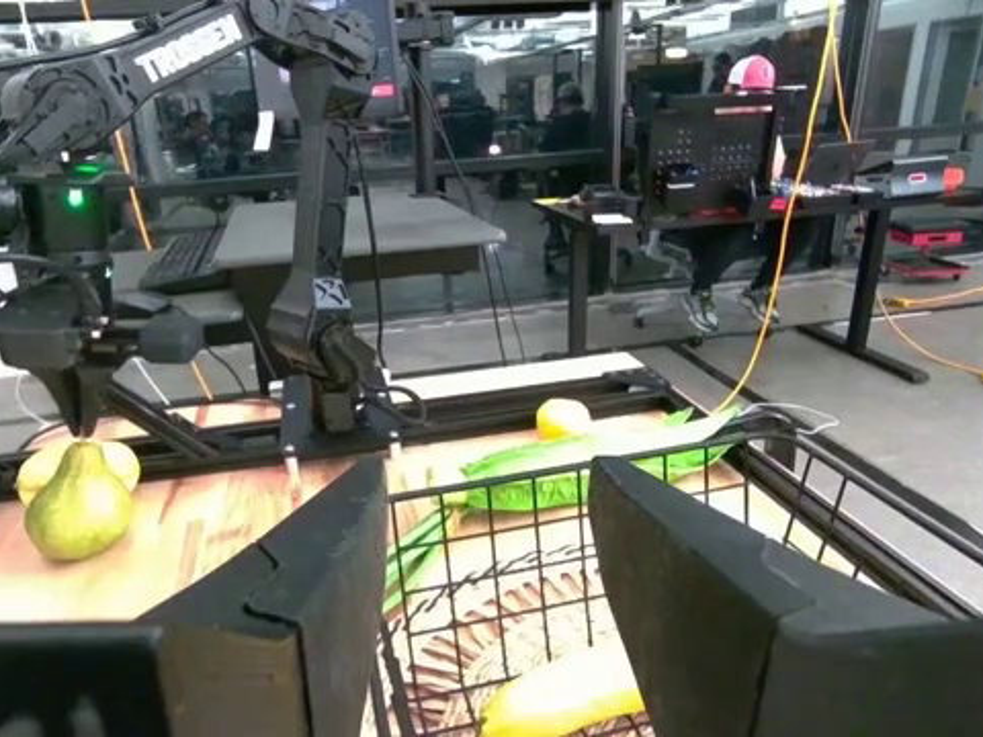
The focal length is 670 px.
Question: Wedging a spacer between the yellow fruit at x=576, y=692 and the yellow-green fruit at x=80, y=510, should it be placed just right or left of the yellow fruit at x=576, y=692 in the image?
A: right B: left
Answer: B

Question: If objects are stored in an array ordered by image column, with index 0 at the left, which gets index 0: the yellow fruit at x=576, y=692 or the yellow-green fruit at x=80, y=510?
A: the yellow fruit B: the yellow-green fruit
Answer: B

